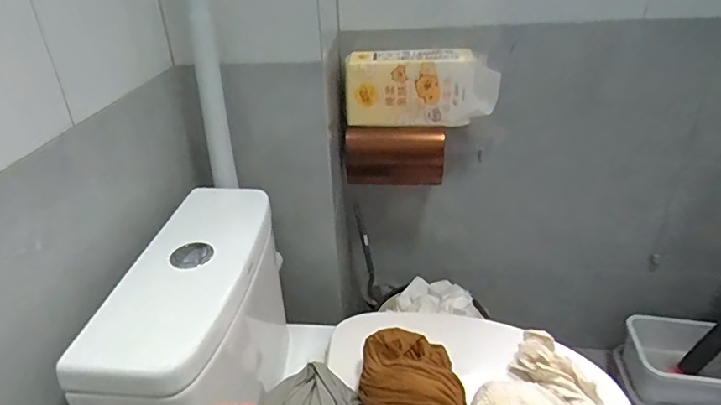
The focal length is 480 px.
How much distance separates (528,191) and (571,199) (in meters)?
0.115

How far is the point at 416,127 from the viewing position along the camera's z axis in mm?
979

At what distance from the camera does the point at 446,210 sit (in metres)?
1.340

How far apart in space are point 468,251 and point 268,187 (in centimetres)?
73.5

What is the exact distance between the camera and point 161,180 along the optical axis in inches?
31.22

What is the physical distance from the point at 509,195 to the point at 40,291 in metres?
1.083

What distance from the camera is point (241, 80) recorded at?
2.788ft

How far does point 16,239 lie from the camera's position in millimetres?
526

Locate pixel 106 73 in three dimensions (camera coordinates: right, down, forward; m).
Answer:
(-0.391, -0.199, 0.727)

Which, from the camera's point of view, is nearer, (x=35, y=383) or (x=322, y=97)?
(x=35, y=383)

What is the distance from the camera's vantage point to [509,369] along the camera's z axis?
0.765m

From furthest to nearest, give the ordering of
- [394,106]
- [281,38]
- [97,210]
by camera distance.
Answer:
1. [394,106]
2. [281,38]
3. [97,210]

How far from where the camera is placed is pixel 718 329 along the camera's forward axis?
3.896 feet

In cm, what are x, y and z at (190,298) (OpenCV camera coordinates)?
(-21.1, 11.9, 59.1)

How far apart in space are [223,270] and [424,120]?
1.782ft

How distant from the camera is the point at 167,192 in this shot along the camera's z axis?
0.806 m

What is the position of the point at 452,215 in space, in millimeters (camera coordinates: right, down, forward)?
(255, 35, 1355)

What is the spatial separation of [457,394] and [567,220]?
0.856 metres

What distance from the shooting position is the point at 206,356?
20.40 inches

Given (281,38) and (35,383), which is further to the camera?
(281,38)

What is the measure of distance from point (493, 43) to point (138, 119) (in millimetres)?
716

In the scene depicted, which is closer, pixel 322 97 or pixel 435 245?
pixel 322 97

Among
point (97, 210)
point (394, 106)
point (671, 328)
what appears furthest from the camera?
point (671, 328)
